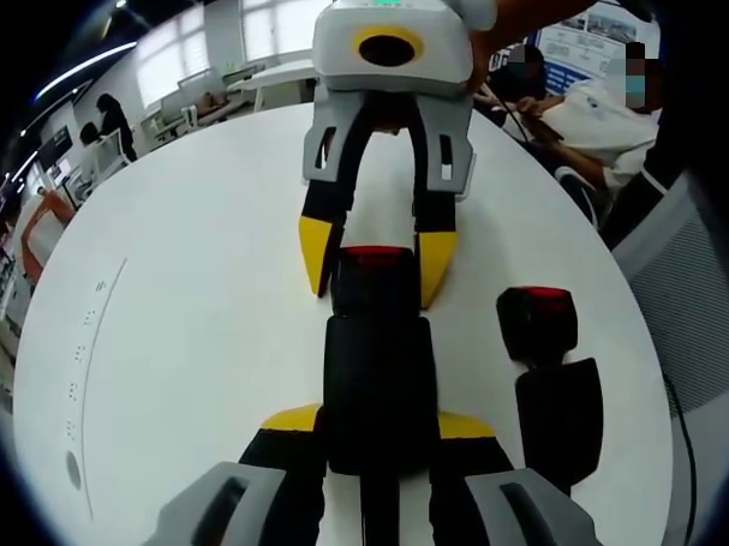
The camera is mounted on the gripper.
Report the depth value at the spot at pixel (255, 273).
A: 8.3 centimeters
B: 17.7 centimeters
C: 3.9 centimeters
D: 37.5 centimeters
B
Distance of the spot at pixel (255, 273) relative to the spot at pixel (287, 94)?
A: 213.8 centimeters
B: 123.5 centimeters
A
Now find how far the spot at pixel (205, 115) is from the spot at pixel (566, 219).
A: 476.3 centimeters
B: 101.1 centimeters
C: 219.4 centimeters
C
Is the spot at pixel (287, 94) farther from the camera than the spot at pixel (205, 115)?
A: No
B: Yes
B
Given 53 centimeters, is the spot at pixel (566, 219) nearer the camera than that?
A: Yes
B: No
A
Okay, the spot at pixel (202, 420) versus the spot at pixel (515, 217): which one's closer to the camera?
A: the spot at pixel (515, 217)
B: the spot at pixel (202, 420)
B
